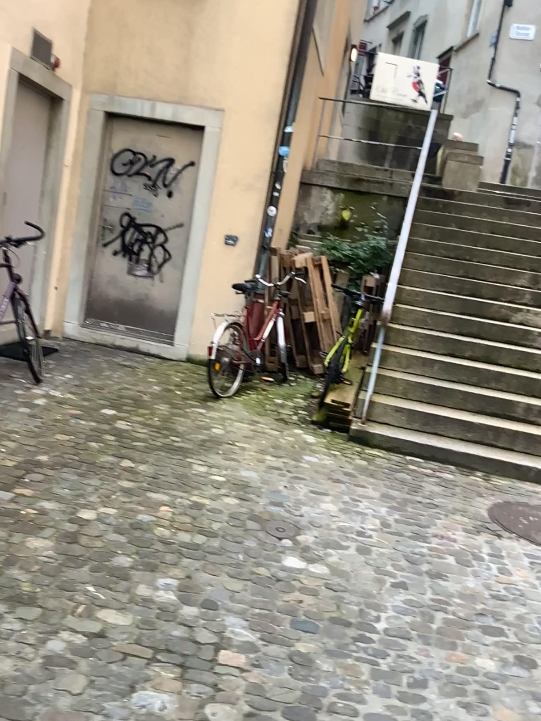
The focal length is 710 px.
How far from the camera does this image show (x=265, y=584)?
2.97 meters

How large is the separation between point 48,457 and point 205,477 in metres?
0.88

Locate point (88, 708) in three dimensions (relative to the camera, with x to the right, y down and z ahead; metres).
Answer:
(-0.54, 1.04, 2.10)

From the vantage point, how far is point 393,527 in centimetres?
378

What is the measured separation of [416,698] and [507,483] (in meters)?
2.65

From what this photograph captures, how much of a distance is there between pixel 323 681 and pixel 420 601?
2.61 feet

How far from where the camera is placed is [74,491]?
11.7ft

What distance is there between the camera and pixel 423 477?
4676 mm

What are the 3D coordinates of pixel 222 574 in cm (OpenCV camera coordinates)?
(-20, 91, 300)

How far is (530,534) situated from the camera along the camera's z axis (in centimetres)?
397

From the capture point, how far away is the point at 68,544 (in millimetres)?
3025

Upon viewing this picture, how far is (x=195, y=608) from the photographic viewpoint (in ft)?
8.89

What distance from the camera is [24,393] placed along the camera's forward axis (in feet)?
16.0

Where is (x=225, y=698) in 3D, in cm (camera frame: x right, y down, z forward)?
(-14, 107, 224)

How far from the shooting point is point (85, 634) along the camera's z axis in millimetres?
2444
